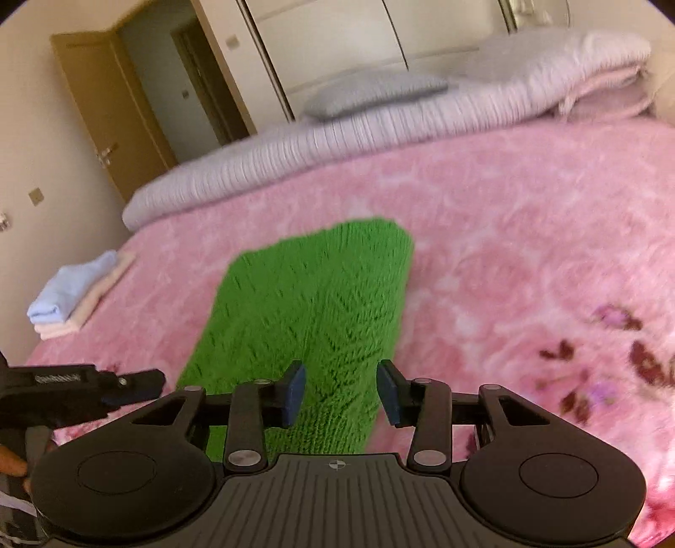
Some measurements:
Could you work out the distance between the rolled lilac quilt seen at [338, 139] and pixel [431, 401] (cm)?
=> 78.7 cm
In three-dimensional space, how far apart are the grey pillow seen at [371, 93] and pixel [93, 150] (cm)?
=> 198.1 cm
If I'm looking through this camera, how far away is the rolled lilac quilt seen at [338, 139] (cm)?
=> 74.3 cm
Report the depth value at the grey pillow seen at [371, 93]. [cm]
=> 74.5 cm
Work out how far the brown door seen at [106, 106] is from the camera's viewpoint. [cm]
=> 147.3 cm
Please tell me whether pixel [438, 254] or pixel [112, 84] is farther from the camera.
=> pixel [112, 84]
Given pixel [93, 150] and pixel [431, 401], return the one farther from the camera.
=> pixel [93, 150]
